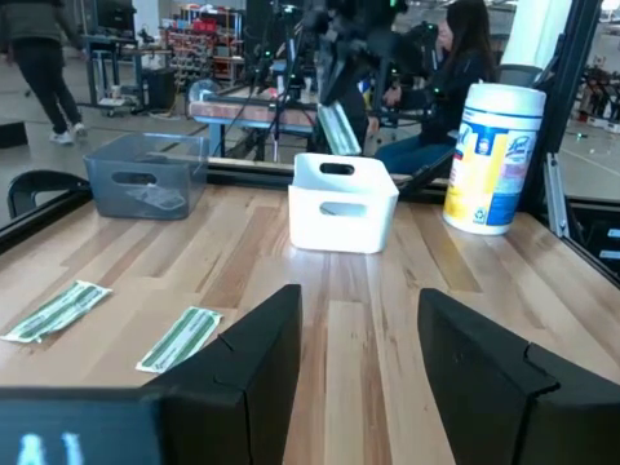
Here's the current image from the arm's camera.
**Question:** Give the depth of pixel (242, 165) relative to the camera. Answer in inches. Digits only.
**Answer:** 31.7

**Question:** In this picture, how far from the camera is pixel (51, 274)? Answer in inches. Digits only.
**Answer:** 17.7

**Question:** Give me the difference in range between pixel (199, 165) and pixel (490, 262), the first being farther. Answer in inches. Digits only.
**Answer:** 4.7

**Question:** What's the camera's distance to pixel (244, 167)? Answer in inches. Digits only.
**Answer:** 31.4

